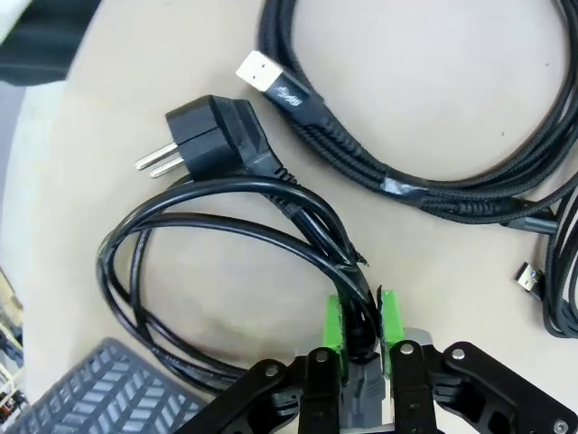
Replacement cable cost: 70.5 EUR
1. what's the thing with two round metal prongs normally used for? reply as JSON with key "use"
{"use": "plugging into a wall socket to get mains power"}
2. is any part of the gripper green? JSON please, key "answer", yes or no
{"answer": "yes"}
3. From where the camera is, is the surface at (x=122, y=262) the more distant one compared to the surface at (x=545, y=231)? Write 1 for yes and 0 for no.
1
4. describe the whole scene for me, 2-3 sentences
A gripper with black arms and green fingertips is at a bundled black power cable on a pale tabletop. More black cables with USB-type connectors lie coiled on the right. Part of a grey patterned plastic basket or tray shows at the lower left.
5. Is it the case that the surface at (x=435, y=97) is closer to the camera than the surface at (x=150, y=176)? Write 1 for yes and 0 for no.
1
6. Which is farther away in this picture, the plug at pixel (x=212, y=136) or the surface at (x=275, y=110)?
the surface at (x=275, y=110)
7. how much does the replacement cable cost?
70.5 EUR
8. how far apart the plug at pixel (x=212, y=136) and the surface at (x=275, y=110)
3.8 cm
